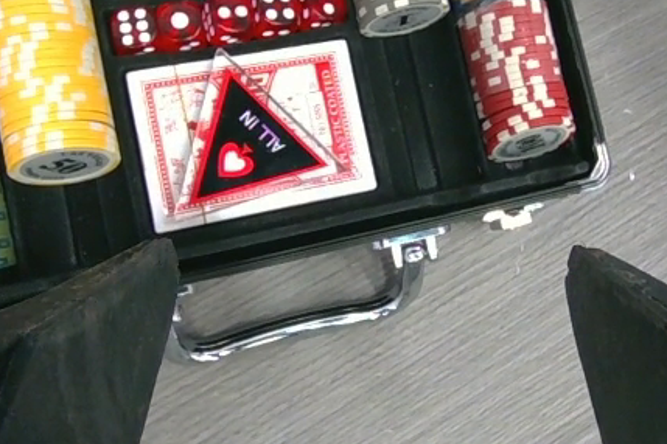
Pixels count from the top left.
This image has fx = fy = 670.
the case handle seen at <411, 249> left/right from fingers - 16 millimetres right.
forward reach from fingertips to the case handle seen at <411, 249> - 72 millimetres.
